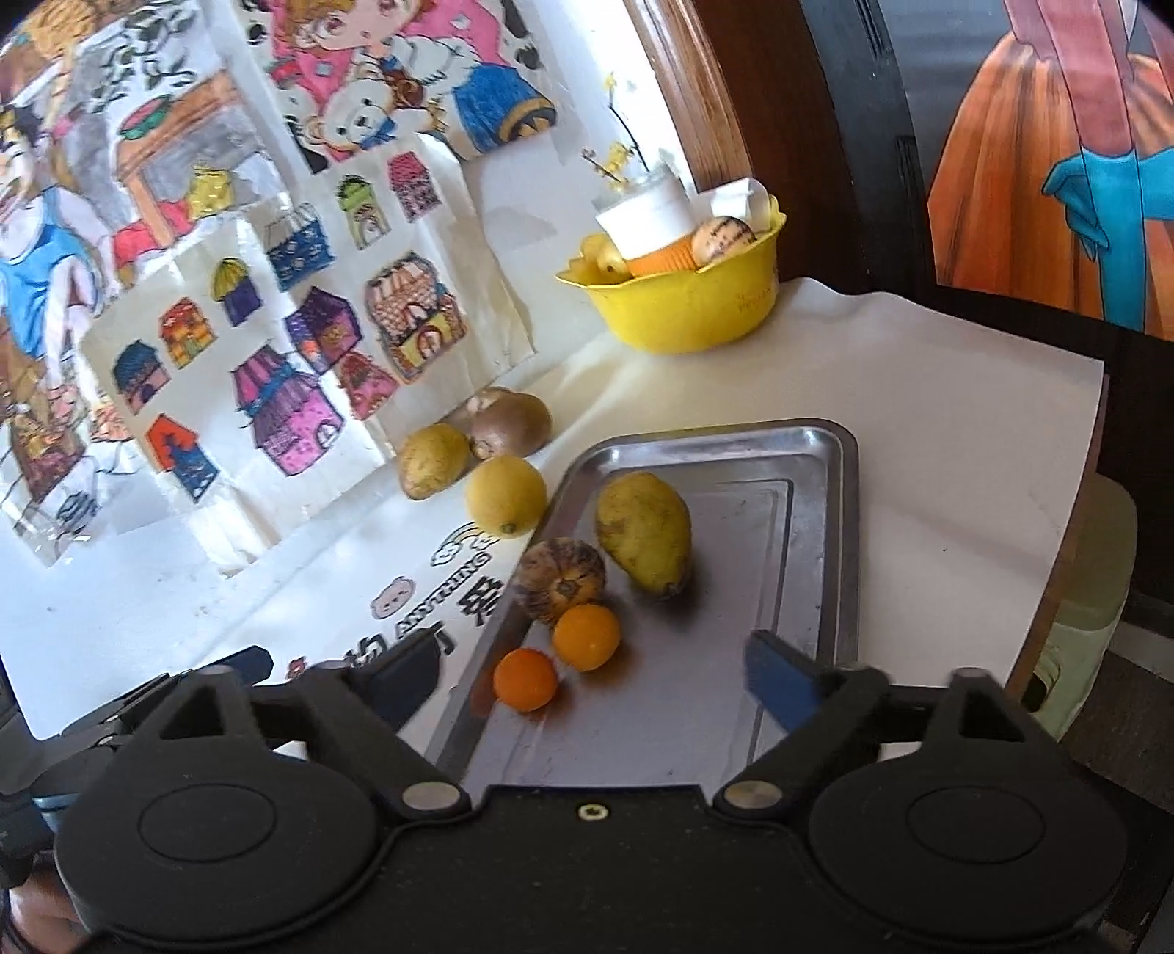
Question: relative to the metal tray at (822,478), is the yellow bowl at (690,309) down or up in the photo
Answer: Up

Question: Moving the kiwi toward the metal tray at (822,478): is that a move to the left or to the right in this view?
Answer: Right

Question: To get the kiwi over to the yellow-green pear, would it have to move closer to the camera or farther from the camera?
Answer: Closer

Question: If the lemon were slid to the yellow bowl at (690,309), which way would it move in the image, down or up?
Answer: Up

